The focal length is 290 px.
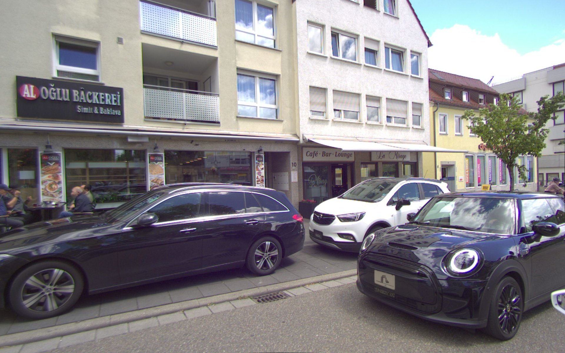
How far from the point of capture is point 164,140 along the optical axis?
30.6 ft

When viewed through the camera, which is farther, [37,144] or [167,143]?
[167,143]

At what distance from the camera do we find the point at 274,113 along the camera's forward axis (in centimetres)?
1198

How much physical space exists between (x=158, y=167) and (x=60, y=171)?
2.51 meters

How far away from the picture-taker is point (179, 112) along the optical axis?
9.61 m

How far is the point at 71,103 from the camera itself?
8.00 meters

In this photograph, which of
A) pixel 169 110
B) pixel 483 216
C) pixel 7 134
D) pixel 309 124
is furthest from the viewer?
pixel 309 124

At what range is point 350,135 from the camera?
13.2 metres

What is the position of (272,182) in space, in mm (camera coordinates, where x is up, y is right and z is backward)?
(-155, -526, -13138)

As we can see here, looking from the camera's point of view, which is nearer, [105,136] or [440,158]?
[105,136]

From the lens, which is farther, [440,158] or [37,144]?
[440,158]

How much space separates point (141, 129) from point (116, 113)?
822mm

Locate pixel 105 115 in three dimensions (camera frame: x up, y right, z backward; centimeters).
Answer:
(176, -520, -840)

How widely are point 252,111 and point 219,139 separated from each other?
197cm

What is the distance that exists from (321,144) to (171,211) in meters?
8.73

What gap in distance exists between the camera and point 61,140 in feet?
26.1

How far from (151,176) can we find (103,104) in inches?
93.7

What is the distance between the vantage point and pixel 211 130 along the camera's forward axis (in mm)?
10140

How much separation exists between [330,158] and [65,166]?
32.3 feet

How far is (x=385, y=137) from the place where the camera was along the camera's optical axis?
14.4 meters

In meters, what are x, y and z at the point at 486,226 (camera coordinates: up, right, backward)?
(-0.57, 2.49, -3.58)

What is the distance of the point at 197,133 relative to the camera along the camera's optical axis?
31.6 feet

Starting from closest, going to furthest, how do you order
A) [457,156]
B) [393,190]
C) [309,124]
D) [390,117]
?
[393,190] < [309,124] < [390,117] < [457,156]
